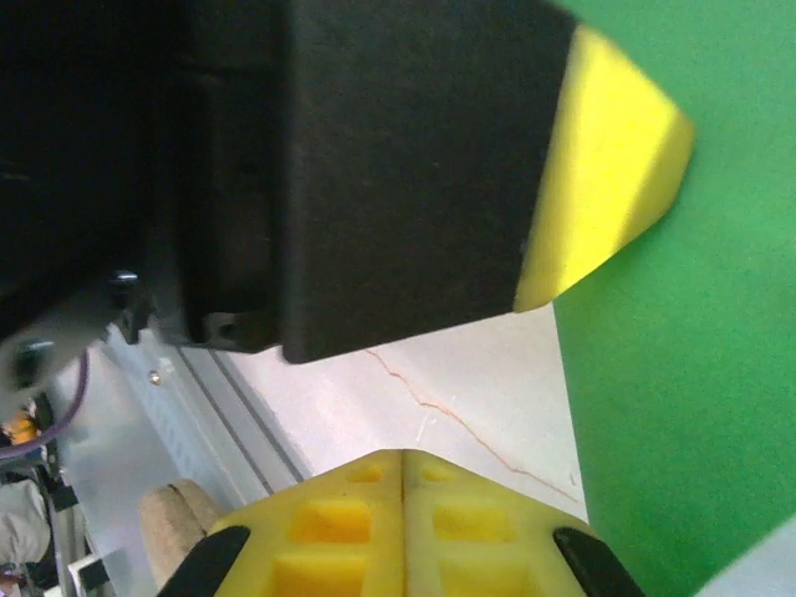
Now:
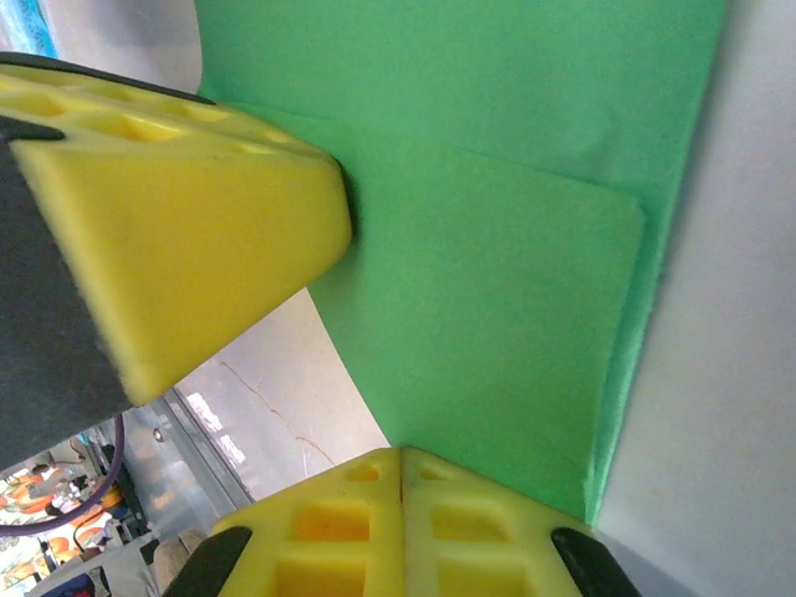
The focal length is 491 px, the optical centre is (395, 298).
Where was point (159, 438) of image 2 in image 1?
[156, 380]
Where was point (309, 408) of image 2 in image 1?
[462, 378]
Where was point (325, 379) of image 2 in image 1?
[507, 354]
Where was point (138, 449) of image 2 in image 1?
[93, 389]
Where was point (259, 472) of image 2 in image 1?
[328, 431]
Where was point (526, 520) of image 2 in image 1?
on the gripper
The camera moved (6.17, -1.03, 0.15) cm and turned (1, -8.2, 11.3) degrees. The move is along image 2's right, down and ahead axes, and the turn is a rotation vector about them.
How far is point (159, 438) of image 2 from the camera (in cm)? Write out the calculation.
Match in image 1: (156, 380)
Lens distortion: small
Without the rotation = (156, 380) rotated by (-1, 8.2, -11.3) degrees = (257, 421)
Parallax in x = 257 - 159 = 98 px
Pixels from centre = 257 - 395 = -138 px
Depth = (focal length * move right - pixels from centre * move ahead) / parallax = (491 * 6.17 - (-138) * 0.15) / 98 = (3029.47 - (-20.7)) / 98 = 3050.17 / 98 = 31.1 cm
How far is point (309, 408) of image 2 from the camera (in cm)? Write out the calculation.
Match in image 1: (462, 378)
Lens distortion: small
Without the rotation = (462, 378) rotated by (-1, 8.2, -11.3) degrees = (551, 367)
Parallax in x = 551 - 309 = 242 px
Pixels from centre = 551 - 395 = 156 px
Depth = (focal length * move right - pixels from centre * move ahead) / parallax = (491 * 6.17 - 156 * 0.15) / 242 = (3029.47 - 23.4) / 242 = 3006.07 / 242 = 12.4 cm
